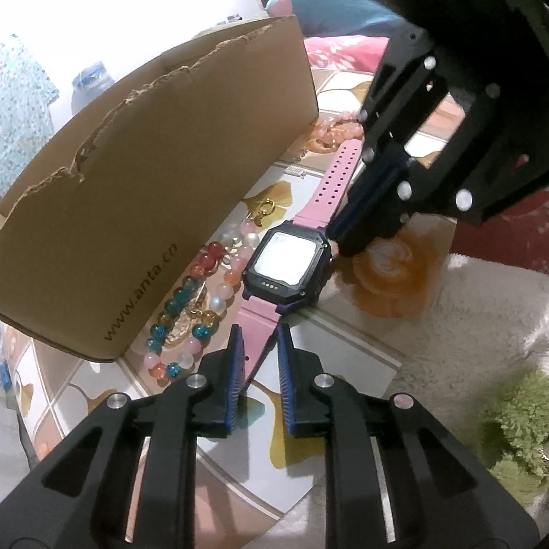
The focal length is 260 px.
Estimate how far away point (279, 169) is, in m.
0.182
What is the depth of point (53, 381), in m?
0.149
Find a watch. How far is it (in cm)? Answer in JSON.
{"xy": [287, 271], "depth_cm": 12.1}
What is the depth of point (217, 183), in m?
0.151
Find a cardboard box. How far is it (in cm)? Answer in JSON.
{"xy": [85, 243], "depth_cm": 9.8}
